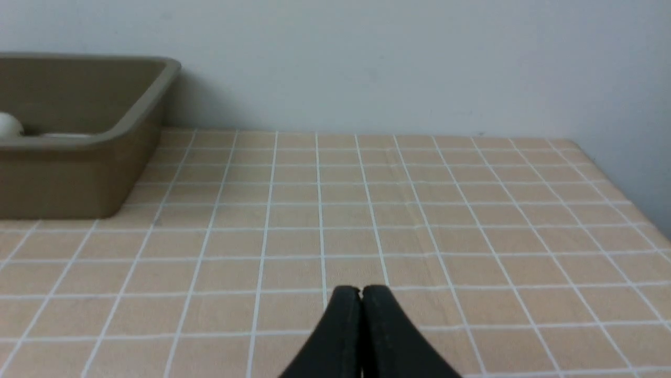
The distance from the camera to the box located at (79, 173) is 37.0 centimeters.
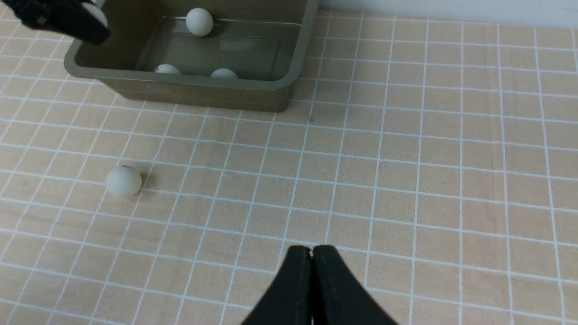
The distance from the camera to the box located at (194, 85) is 47.8 centimeters.
